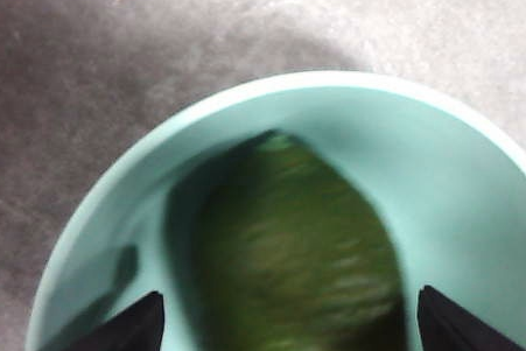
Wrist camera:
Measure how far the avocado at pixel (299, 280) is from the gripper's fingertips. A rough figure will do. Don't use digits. One centimetre.
